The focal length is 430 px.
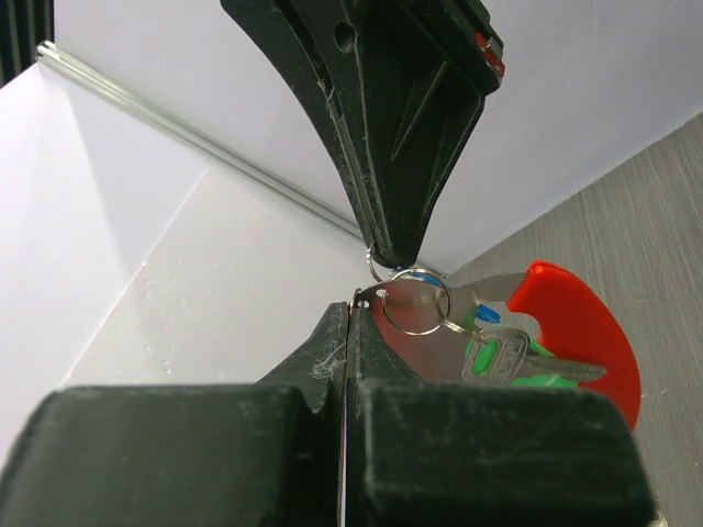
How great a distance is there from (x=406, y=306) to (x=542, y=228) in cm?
71.1

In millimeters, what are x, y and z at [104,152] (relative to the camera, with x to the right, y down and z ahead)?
(-460, -211, 794)

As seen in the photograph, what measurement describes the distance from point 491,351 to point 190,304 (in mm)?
687

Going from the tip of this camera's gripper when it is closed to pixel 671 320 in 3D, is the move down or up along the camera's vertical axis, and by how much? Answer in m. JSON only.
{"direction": "down", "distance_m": 0.046}

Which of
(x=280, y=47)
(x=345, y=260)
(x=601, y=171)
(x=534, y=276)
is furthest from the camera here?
(x=345, y=260)

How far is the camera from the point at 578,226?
2.257ft

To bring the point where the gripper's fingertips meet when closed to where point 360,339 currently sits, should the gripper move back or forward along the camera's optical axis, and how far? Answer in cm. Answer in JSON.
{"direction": "back", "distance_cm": 4.1}

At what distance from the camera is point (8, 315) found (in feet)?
2.017

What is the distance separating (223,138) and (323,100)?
80.9cm

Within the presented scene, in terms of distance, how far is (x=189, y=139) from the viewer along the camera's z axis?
0.879 meters

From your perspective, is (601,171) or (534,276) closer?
(534,276)

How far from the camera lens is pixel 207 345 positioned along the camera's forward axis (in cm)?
73.0

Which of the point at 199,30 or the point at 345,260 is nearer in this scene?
the point at 199,30

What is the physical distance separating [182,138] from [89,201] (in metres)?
0.230

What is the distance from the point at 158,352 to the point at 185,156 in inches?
16.12

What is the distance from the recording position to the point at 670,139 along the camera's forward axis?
60.9 centimetres

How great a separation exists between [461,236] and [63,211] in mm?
765

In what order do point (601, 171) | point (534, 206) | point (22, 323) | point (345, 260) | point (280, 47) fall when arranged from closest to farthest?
point (280, 47) < point (22, 323) < point (601, 171) < point (534, 206) < point (345, 260)

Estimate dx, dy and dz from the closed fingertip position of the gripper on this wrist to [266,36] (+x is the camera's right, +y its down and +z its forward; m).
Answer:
(-0.029, -0.100, 0.005)

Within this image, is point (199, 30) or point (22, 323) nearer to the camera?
point (22, 323)

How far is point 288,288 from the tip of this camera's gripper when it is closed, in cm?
72.0

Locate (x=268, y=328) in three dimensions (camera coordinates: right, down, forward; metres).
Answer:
(-0.155, 0.118, 0.800)

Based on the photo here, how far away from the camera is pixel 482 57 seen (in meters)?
0.160

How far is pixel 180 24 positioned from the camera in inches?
28.39

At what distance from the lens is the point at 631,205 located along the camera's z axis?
615mm

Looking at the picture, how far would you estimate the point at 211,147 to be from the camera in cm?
89.4

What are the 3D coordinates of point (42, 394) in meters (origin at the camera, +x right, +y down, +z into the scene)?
(-0.432, 0.180, 0.592)
